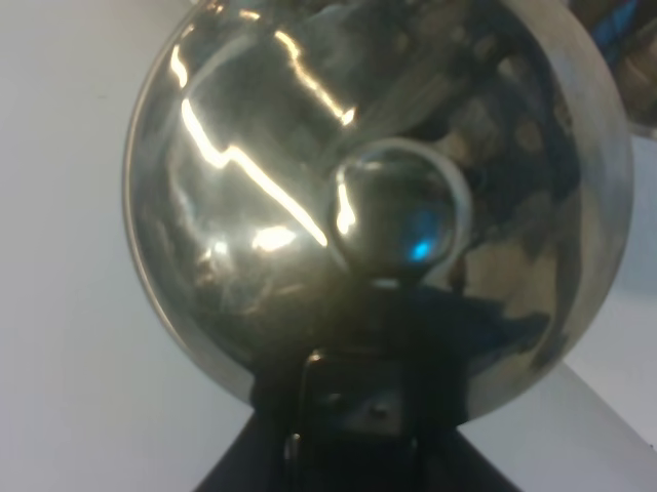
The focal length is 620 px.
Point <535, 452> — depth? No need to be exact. About 35 centimetres
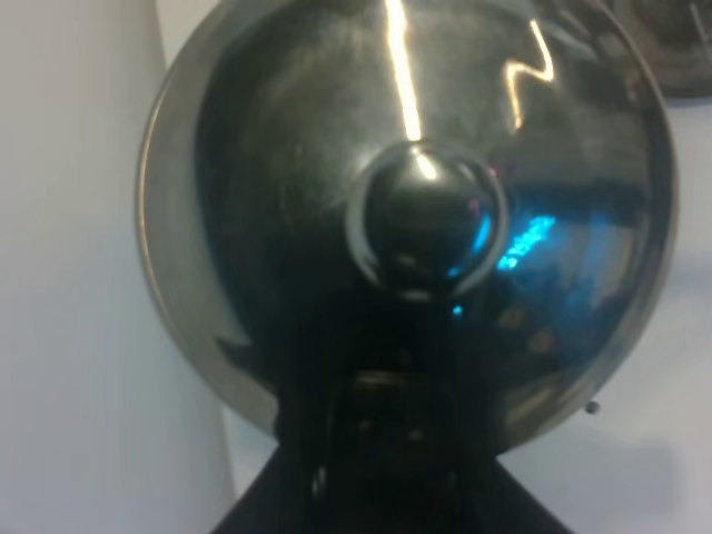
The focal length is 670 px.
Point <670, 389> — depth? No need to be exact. About 26 centimetres
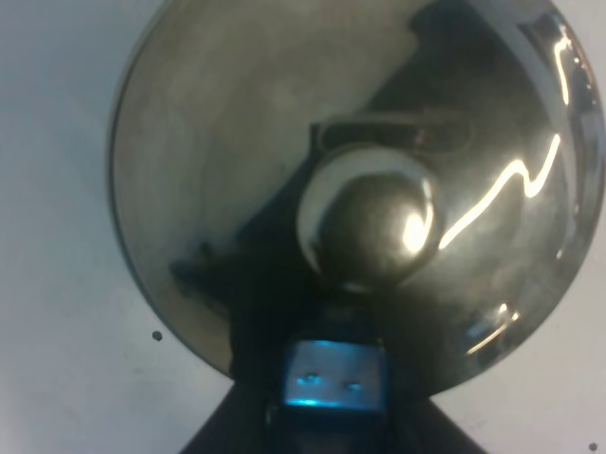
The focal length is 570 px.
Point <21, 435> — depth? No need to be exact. About 23 centimetres
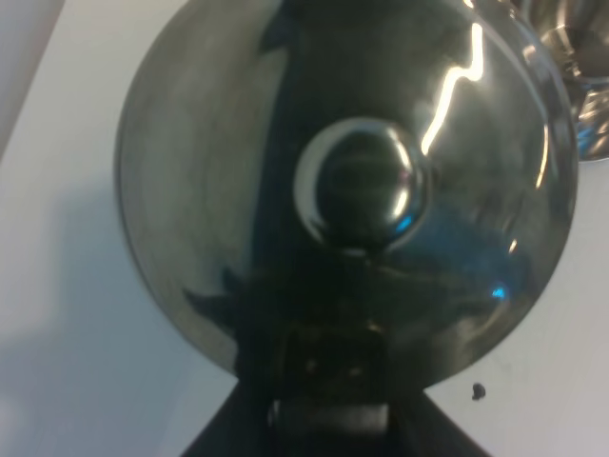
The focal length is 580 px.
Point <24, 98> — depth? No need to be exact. About 38 centimetres
